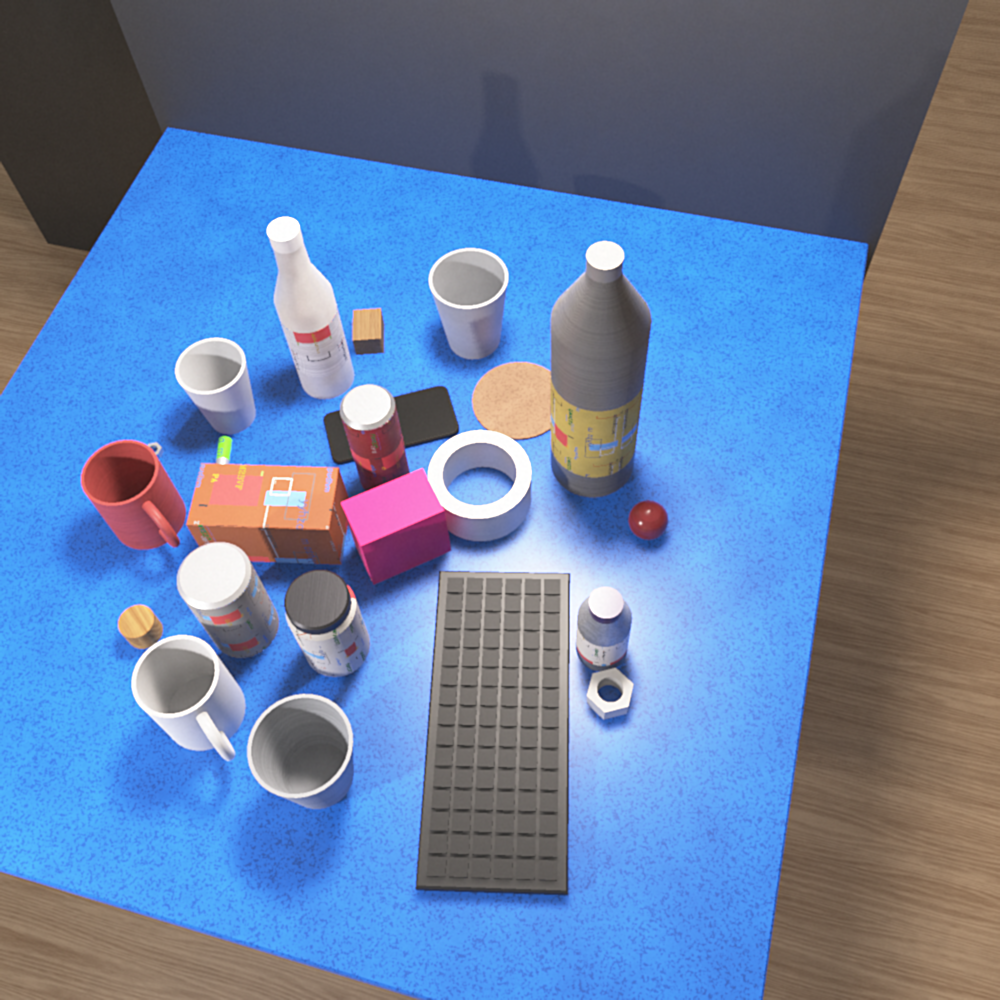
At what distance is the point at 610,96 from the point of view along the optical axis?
1.18m

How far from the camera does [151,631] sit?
3.341ft

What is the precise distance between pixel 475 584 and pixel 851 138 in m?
0.63

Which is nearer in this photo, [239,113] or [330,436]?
[330,436]

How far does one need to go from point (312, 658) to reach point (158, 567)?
219 millimetres

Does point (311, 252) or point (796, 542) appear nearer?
point (796, 542)

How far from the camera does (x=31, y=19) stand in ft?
6.32

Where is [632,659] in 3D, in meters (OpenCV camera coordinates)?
(0.126, 0.152, 1.008)

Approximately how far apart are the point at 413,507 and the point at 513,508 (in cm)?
10.4

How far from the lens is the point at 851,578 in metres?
2.00

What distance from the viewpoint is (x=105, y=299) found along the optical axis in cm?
126.6

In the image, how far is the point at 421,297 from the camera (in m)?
1.25

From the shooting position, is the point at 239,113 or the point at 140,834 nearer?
the point at 140,834

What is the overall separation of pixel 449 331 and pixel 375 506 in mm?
253

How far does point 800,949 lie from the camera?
65.95 inches

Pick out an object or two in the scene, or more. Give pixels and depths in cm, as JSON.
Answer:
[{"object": "keyboard", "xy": [498, 736], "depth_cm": 96.1}, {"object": "mug", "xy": [182, 686], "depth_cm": 100.9}]

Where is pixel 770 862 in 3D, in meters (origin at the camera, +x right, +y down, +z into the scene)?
(0.233, 0.312, 0.910)

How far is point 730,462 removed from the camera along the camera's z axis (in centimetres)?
111.5
